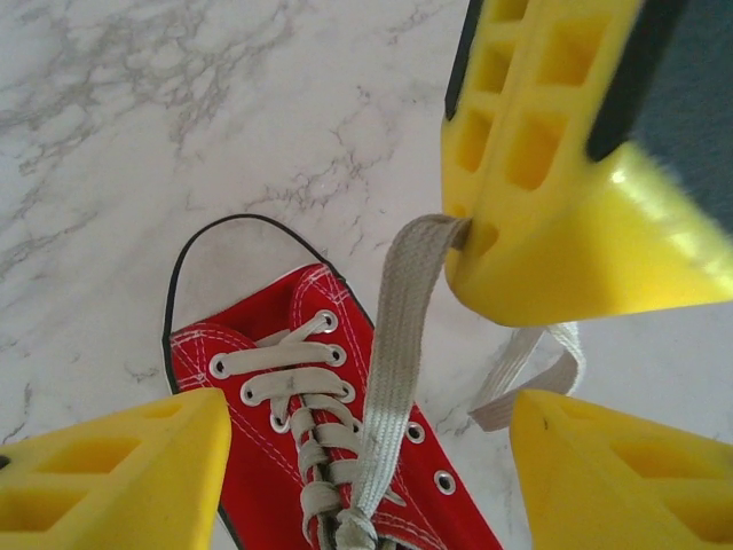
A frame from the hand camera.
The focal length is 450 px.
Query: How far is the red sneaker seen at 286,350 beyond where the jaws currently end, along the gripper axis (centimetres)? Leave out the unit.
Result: 6.2
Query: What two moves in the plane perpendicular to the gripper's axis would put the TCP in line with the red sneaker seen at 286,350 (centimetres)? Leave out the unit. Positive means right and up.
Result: -3.1, -3.4
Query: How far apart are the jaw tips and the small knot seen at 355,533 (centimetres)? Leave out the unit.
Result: 3.8
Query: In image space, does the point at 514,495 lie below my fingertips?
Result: yes
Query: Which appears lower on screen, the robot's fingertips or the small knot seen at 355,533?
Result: the small knot seen at 355,533
